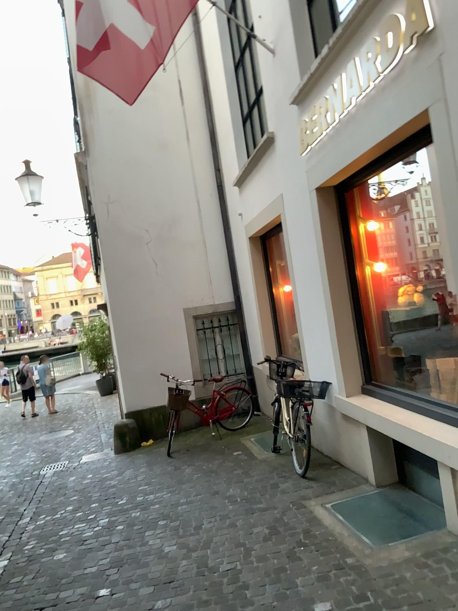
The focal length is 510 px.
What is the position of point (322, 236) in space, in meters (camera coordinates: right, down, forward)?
(0.86, -0.57, 4.67)

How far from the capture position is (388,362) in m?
4.71

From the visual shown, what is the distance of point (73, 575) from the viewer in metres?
3.63

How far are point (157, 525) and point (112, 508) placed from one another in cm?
88

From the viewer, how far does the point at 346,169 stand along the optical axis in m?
3.94

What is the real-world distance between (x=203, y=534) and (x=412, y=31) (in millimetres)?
3623

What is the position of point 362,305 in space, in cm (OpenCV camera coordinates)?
(125, 6, 473)

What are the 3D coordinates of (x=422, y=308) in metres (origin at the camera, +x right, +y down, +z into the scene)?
(1.66, 0.08, 4.36)

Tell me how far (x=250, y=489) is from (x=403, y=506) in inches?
59.5

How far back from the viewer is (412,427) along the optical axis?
133 inches

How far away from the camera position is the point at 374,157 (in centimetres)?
365

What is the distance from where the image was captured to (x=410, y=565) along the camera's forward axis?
9.34 feet

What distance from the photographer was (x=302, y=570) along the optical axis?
302 centimetres

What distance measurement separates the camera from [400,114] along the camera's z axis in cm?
308

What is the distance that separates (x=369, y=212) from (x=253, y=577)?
120 inches

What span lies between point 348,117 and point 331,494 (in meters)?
2.98

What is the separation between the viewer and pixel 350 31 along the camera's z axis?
3498 millimetres
